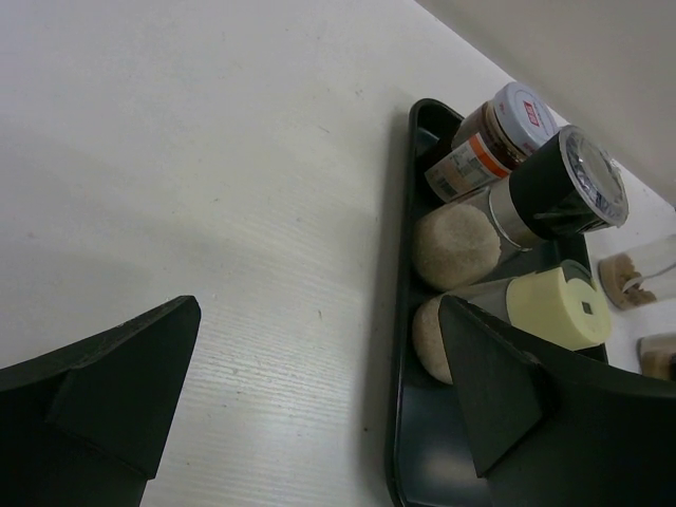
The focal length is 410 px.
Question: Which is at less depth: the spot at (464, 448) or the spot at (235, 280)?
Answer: The spot at (235, 280), I think.

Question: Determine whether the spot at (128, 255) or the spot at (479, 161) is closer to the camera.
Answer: The spot at (128, 255) is in front.

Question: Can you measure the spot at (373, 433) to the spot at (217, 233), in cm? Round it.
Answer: Approximately 15 cm.

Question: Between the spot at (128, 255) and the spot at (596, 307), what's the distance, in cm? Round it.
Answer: They're about 25 cm apart.

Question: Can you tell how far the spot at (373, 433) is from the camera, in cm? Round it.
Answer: I'd say 24 cm.

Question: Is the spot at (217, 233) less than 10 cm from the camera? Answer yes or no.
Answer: no

